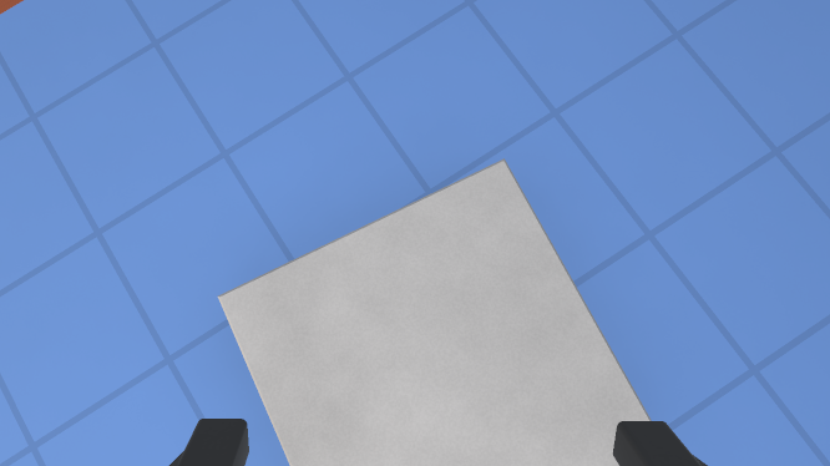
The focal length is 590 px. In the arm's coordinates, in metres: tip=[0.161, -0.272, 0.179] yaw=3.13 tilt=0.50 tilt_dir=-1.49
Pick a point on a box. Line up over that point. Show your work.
Box: at (434, 373)
Going straight down, the gripper lands at: (416, 407)
Error right in the picture ≈ 0.005 m
Error up in the picture ≈ 0.010 m
Picture right, in the arm's axes = (cos(yaw), sin(yaw)) = (cos(3.13), sin(3.13)) = (-1.000, 0.012)
Picture up, in the arm's axes = (-sin(yaw), cos(yaw)) = (-0.012, -1.000)
Move = error right · picture right + error up · picture up = 0.005 · (-1.000, 0.012) + 0.010 · (-0.012, -1.000) = (-0.005, -0.010) m
Target = tip + move = (0.161, -0.272) + (-0.005, -0.010) = (0.156, -0.282) m
Length of the move = √((-0.005)² + (-0.010)²) = 0.011 m
Lined up before the move (within 0.02 m)? 0.011 < 0.02, so yes
